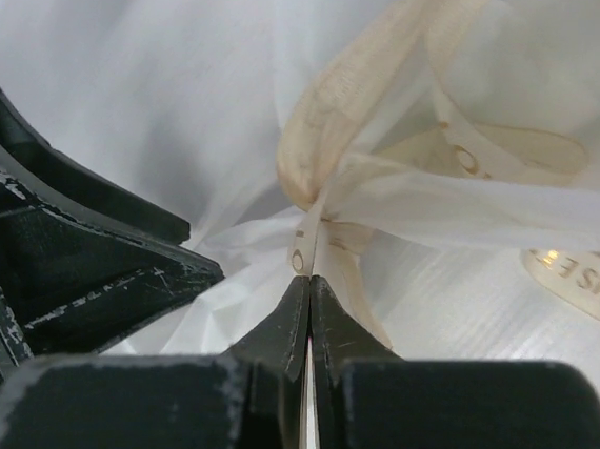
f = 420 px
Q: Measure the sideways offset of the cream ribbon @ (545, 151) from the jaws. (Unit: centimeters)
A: right: 10.7 cm
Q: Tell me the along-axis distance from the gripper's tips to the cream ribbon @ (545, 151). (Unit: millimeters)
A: 68 mm
